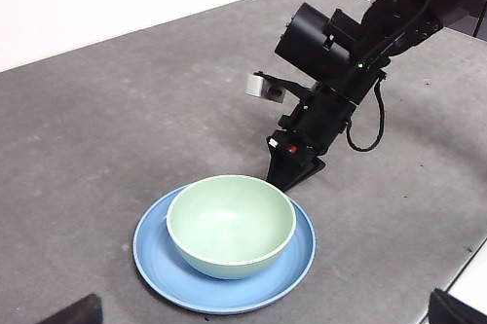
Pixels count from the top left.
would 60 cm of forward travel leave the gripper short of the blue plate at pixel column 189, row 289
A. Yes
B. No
B.
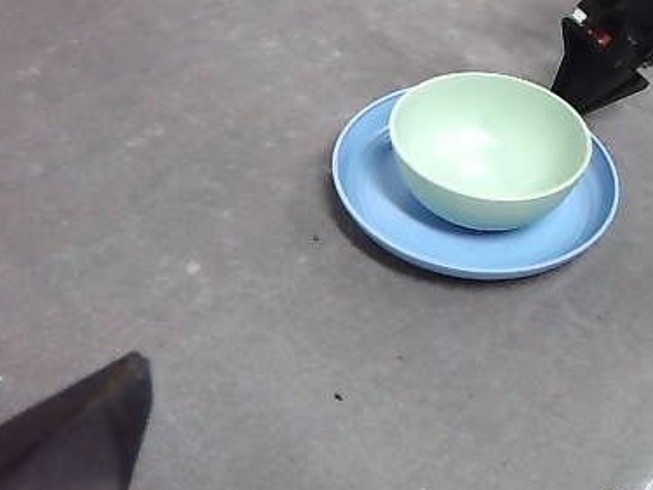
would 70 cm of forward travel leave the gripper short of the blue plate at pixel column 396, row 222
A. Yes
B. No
B.
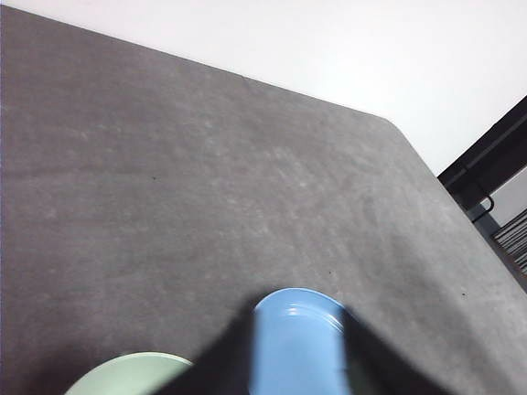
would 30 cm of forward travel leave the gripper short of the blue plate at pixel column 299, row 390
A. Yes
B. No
B.
